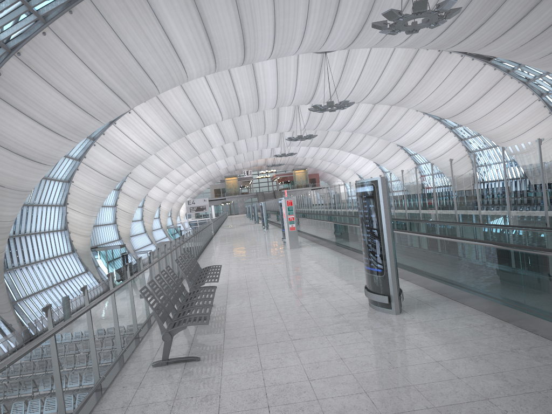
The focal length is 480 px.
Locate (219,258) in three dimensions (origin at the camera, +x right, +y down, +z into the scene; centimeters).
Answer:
(-199, 180, 1671)

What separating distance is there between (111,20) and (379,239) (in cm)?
2176

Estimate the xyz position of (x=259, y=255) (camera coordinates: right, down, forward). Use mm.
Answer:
(-572, 1644, 16109)

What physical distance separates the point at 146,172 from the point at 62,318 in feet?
199

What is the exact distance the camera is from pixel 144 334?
271 inches

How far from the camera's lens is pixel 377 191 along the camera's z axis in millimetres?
6511

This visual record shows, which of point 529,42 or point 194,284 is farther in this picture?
point 529,42

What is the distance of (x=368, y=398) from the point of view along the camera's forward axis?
393 centimetres

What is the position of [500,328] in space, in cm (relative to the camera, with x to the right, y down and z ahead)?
(253, 137, 540)

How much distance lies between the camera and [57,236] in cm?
4217

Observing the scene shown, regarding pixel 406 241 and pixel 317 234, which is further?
pixel 317 234

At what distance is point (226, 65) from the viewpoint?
3173 cm

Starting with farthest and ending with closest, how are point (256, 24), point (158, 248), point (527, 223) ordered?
1. point (256, 24)
2. point (158, 248)
3. point (527, 223)

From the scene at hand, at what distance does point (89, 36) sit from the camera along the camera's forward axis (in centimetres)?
2380

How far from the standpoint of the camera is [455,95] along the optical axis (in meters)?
47.2

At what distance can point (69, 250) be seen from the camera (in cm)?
4498

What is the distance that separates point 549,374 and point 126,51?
25717mm

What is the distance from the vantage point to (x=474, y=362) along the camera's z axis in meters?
4.45

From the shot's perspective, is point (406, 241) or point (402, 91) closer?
point (406, 241)

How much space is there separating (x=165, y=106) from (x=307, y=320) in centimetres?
3867

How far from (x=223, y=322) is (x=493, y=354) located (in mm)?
3839

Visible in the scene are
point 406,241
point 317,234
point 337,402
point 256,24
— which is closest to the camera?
point 337,402

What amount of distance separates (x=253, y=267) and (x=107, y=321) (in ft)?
25.4
